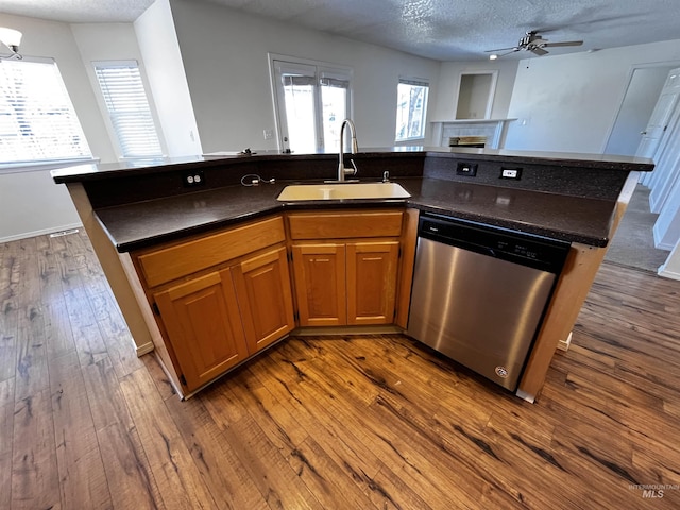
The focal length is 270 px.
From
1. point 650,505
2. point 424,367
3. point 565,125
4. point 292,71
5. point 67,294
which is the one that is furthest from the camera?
point 565,125

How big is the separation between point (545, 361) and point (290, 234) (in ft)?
4.49

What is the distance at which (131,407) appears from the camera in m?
1.39

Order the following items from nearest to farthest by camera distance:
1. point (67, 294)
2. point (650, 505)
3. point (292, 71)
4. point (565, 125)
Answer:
point (650, 505), point (67, 294), point (292, 71), point (565, 125)

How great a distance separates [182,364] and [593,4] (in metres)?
5.20

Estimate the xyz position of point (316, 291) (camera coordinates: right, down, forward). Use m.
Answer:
(-0.14, 0.22, 1.64)

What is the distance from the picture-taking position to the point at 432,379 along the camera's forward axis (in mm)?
1503

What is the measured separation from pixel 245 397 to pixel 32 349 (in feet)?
5.13

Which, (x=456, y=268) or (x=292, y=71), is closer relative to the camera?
(x=456, y=268)

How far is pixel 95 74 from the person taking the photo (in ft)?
11.9

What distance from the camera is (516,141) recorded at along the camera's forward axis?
669 cm

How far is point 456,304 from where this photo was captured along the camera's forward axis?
4.60ft

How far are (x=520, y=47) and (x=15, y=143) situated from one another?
6.78 meters

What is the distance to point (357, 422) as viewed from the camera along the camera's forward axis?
1.29 m

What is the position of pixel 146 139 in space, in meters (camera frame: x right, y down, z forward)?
(-2.79, -1.66, 3.93)

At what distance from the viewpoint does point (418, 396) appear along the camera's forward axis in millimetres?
1408

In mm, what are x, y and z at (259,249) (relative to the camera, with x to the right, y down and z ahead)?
(-407, -30, 1388)

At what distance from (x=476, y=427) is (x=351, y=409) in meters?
0.58

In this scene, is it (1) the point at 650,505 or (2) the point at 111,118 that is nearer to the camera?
(1) the point at 650,505

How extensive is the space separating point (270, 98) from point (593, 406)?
13.6 ft

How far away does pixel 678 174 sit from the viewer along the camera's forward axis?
318cm

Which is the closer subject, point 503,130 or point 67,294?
point 67,294

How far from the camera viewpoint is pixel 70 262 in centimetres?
295
